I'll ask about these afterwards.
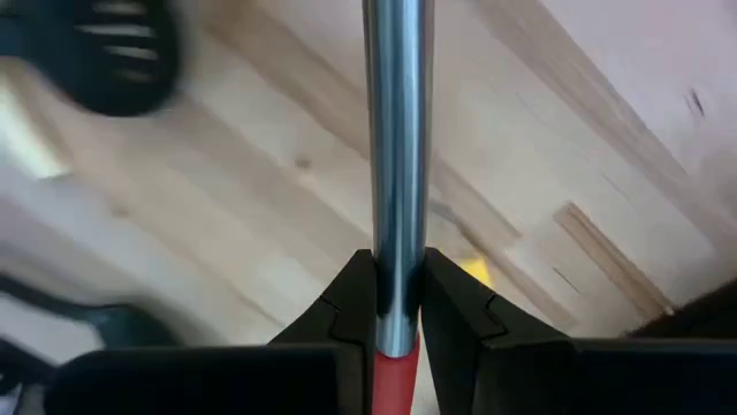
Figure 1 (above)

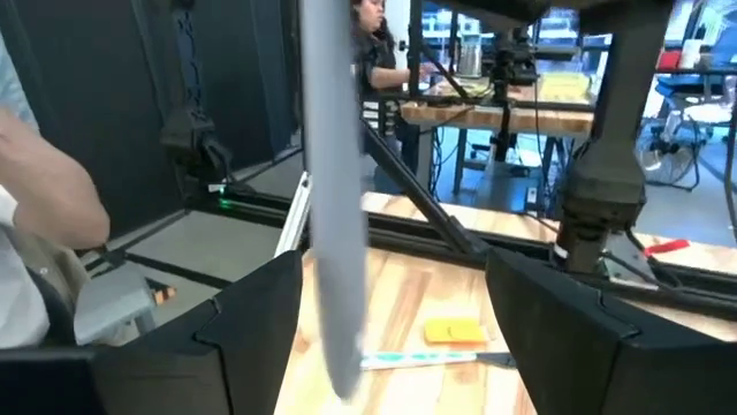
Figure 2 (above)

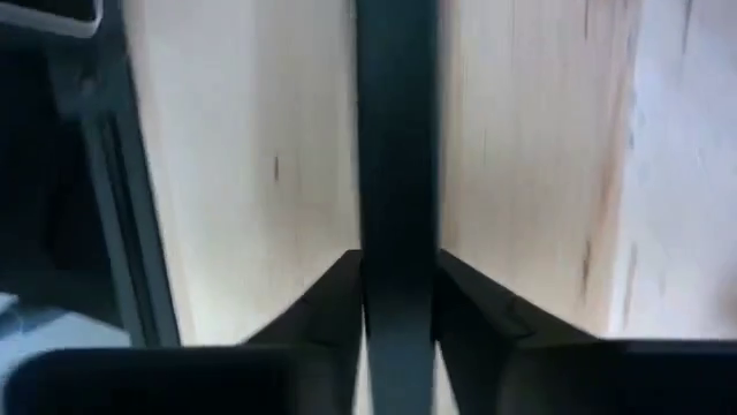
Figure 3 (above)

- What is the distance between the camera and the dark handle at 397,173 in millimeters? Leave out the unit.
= 83
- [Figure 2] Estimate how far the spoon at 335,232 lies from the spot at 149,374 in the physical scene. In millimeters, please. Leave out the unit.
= 63
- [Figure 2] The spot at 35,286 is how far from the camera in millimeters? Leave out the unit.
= 681
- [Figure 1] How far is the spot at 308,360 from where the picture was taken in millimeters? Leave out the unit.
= 35
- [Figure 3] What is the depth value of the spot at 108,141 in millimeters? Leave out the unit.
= 116
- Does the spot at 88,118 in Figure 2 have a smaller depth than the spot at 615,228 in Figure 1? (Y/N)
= N
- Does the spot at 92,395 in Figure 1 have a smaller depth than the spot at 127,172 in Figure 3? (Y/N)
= Y
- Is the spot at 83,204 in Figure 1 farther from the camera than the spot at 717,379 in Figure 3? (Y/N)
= Y
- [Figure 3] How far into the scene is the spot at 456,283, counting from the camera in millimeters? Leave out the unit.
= 81
